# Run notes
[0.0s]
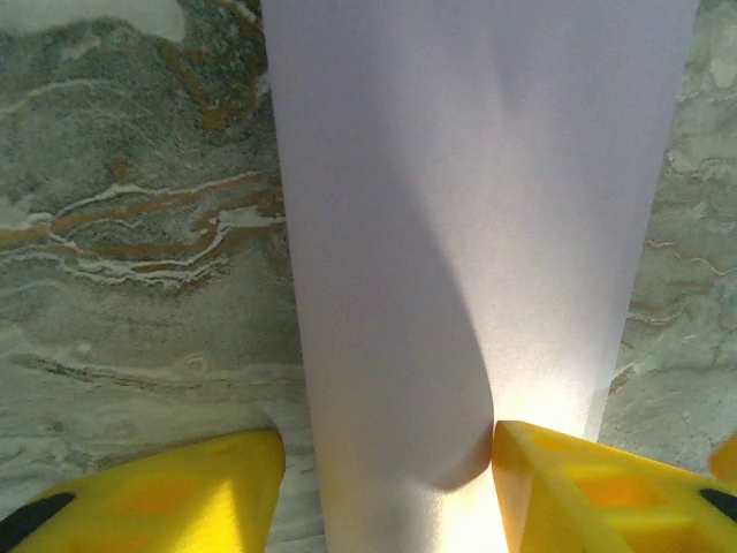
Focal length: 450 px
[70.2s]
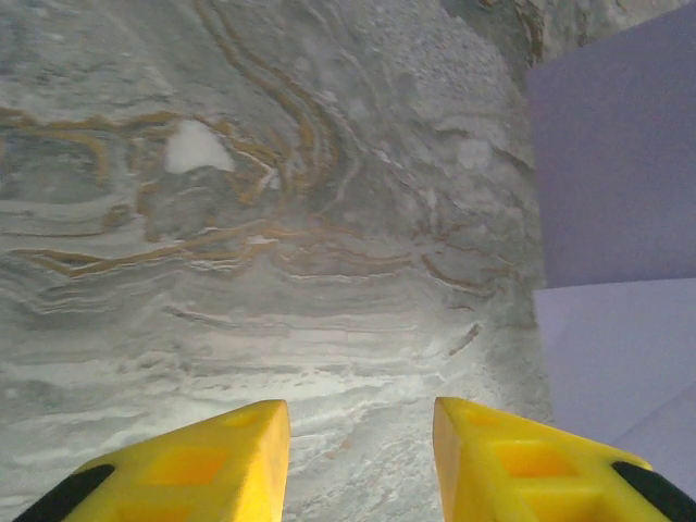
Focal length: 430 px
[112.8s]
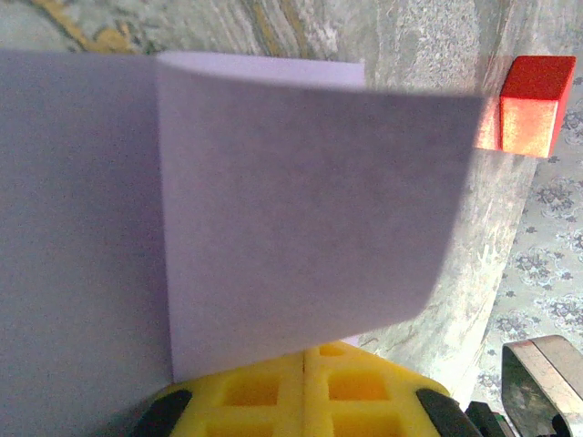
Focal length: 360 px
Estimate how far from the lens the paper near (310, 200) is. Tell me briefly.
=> The depth of the paper near (310, 200) is 0.053 metres.
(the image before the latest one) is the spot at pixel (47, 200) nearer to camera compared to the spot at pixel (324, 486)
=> Yes
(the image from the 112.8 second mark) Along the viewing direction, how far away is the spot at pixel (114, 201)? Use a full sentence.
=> The camera is separated from the spot at pixel (114, 201) by 0.048 metres.
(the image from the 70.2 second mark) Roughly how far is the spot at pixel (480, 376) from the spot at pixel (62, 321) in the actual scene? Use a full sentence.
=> The spot at pixel (62, 321) lies at a distance from the spot at pixel (480, 376) of about 0.182 metres.
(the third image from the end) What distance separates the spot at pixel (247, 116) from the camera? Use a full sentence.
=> The picture puts the spot at pixel (247, 116) at a depth of 0.067 metres.
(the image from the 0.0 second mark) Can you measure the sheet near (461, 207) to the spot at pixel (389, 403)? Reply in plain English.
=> Straight-line distance, the sheet near (461, 207) to the spot at pixel (389, 403): 0.041 metres.
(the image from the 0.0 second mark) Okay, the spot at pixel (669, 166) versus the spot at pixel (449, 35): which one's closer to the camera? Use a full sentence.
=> In the comparison between the spot at pixel (669, 166) and the spot at pixel (449, 35), the closer to the camera is the spot at pixel (449, 35).
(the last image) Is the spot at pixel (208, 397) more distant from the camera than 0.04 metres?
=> Yes
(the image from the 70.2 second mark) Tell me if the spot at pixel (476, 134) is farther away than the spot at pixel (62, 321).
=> Yes
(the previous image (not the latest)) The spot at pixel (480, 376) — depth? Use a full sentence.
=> Seen from the camera, the spot at pixel (480, 376) lies at a depth of 0.218 metres.
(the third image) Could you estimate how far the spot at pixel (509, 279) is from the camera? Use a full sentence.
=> Judging by eye, the spot at pixel (509, 279) is 0.612 metres from the camera.
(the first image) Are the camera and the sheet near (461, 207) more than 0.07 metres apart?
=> Yes
